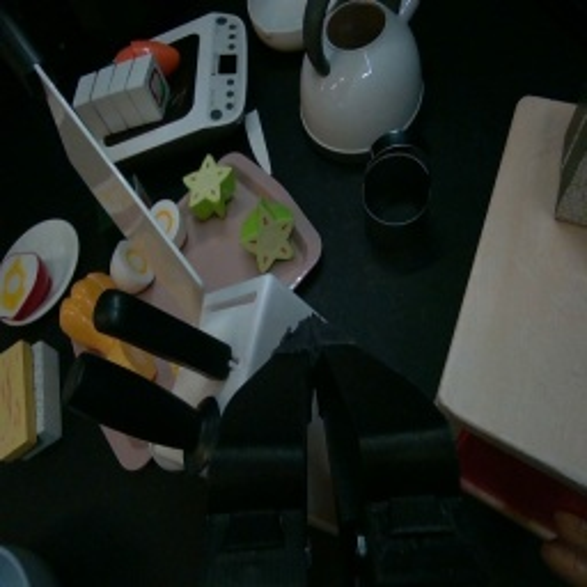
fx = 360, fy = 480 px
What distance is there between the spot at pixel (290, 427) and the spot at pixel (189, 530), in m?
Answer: 0.220 m.
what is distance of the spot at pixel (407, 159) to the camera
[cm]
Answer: 27.7 cm.
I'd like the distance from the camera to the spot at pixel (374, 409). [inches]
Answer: 3.3 in.
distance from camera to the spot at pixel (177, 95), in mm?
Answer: 380 mm.
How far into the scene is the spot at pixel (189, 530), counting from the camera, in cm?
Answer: 25.8 cm.
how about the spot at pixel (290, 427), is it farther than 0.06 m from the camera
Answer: Yes.
